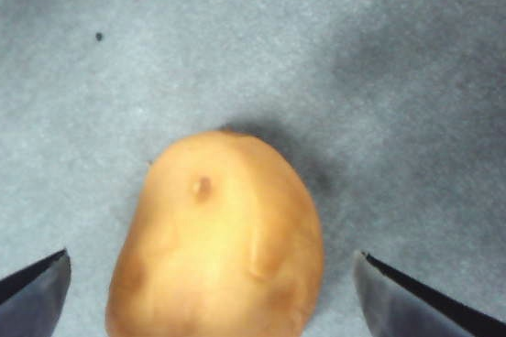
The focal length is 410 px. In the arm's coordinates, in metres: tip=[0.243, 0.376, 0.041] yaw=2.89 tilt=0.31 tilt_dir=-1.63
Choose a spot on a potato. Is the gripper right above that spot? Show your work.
Potato: pixel (215, 283)
Spot straight below the gripper: (219, 260)
Error right in the image ~ 0.000 m
Error up in the image ~ 0.002 m
Image right, in the arm's axes = (cos(yaw), sin(yaw)) = (cos(2.89), sin(2.89)) = (-0.969, 0.249)
Image up, in the arm's axes = (-sin(yaw), cos(yaw)) = (-0.249, -0.969)
Move = error right * image right + error up * image up = 0.000 * (-0.969, 0.249) + 0.002 * (-0.249, -0.969) = (0.000, -0.002) m
New position = tip + move = (0.243, 0.376) + (0.000, -0.002) = (0.243, 0.374) m
Length of the move = sqrt(0.000**2 + (-0.002)**2) = 0.002 m
Lined up (within 0.02 m)? 0.002 < 0.02, so yes
